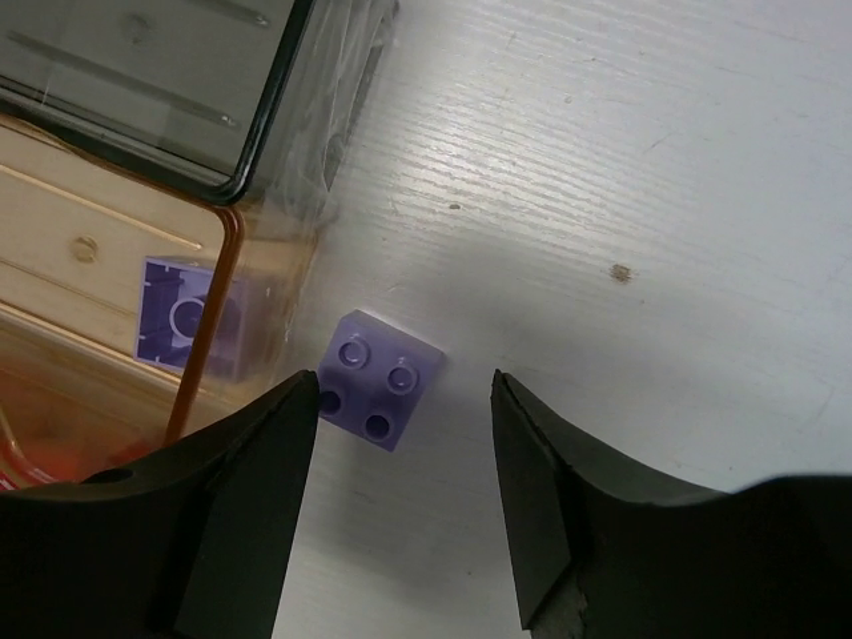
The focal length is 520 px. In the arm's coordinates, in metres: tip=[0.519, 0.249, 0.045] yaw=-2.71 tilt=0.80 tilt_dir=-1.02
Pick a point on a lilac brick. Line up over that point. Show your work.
Lilac brick: at (377, 369)
Where the gripper would land: (405, 383)
Gap right in the picture ~ -0.010 m
Gap up in the picture ~ 0.003 m
Picture right, in the arm's axes = (cos(yaw), sin(yaw)) = (cos(-2.71), sin(-2.71)) = (-0.908, -0.418)
Picture up, in the arm's axes = (-sin(yaw), cos(yaw)) = (0.418, -0.908)
Move = gap right * picture right + gap up * picture up = -0.010 * (-0.908, -0.418) + 0.003 * (0.418, -0.908) = (0.010, 0.001) m
Target = tip + move = (0.519, 0.249) + (0.010, 0.001) = (0.529, 0.250) m
Distance to move = sqrt(0.010**2 + 0.001**2) = 0.010 m
Already lined up (within 0.02 m)? 0.010 < 0.02, so yes
